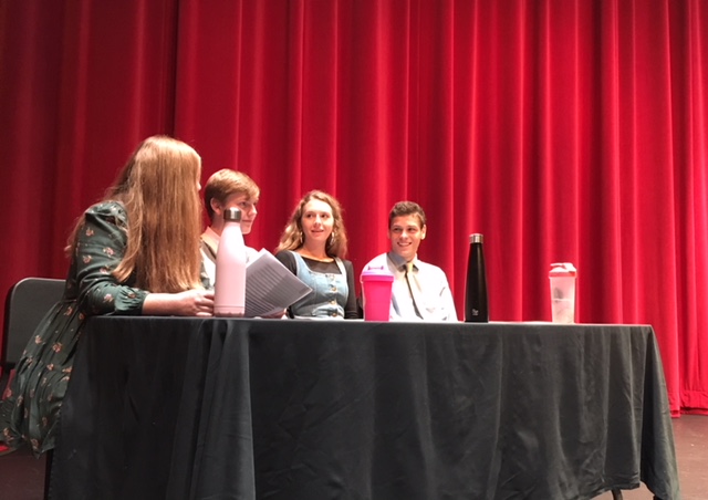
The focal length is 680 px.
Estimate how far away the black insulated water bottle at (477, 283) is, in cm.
148.3
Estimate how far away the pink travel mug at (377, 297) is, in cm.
141.8
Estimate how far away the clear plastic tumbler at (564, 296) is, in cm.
182.9
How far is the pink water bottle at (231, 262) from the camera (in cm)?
122.5
